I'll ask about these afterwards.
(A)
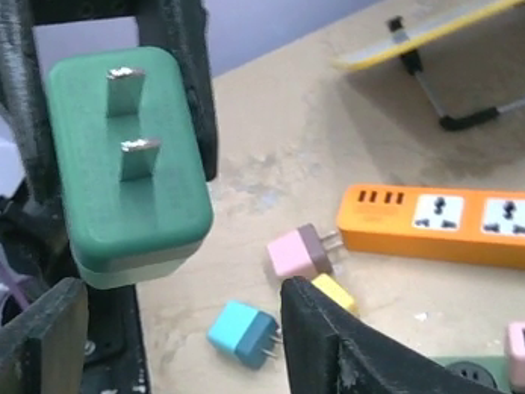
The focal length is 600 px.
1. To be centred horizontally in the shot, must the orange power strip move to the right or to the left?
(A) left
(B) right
(A) left
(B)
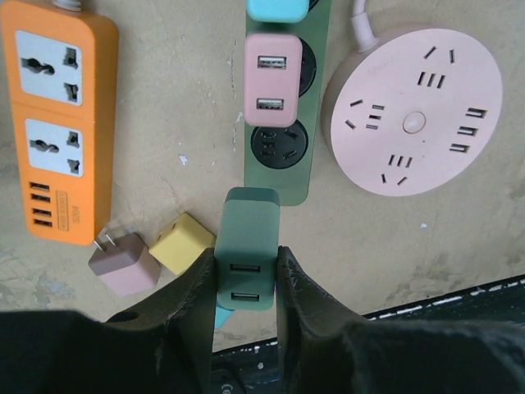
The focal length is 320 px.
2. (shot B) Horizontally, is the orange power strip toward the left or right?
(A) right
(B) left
(B) left
